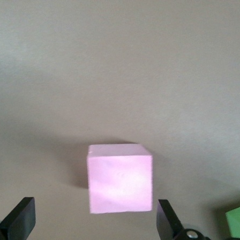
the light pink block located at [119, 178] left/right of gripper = right
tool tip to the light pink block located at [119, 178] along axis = 4.0 cm
